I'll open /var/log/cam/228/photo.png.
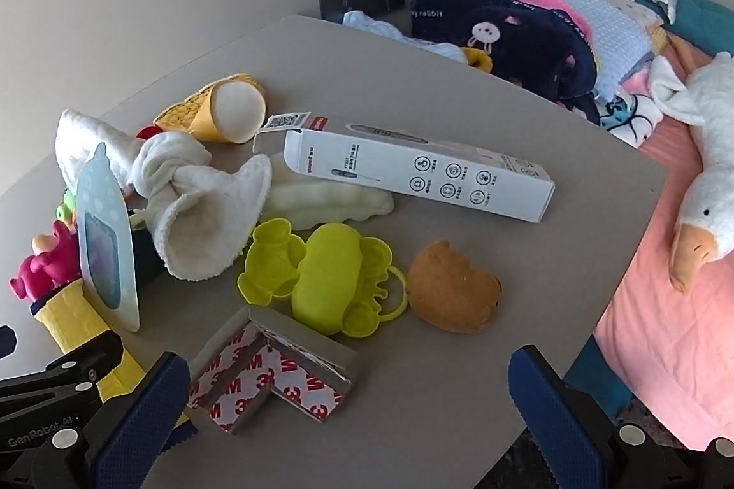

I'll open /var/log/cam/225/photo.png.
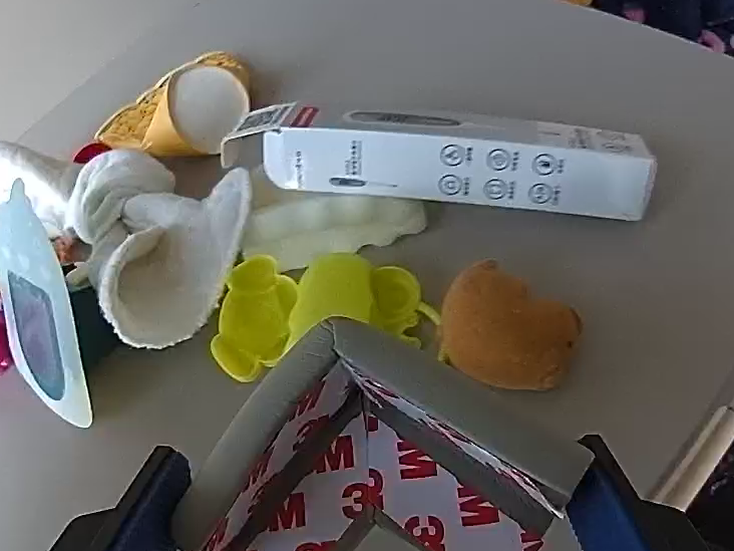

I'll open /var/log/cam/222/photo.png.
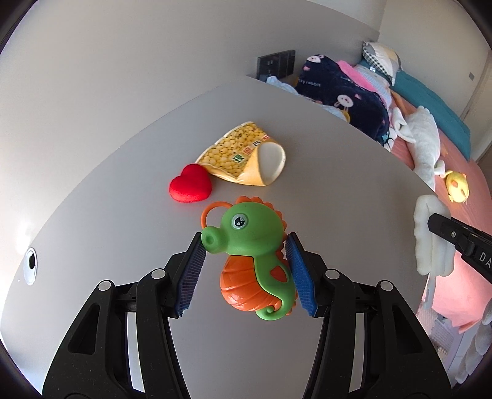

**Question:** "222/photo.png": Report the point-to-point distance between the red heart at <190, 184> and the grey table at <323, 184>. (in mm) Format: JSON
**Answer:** {"answer_mm": 159}

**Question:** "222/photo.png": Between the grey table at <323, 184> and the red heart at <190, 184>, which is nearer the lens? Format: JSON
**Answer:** {"answer": "red heart"}

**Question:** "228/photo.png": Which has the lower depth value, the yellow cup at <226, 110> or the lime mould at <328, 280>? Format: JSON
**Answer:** {"answer": "lime mould"}

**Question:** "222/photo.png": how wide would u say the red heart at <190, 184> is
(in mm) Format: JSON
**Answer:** {"answer_mm": 46}

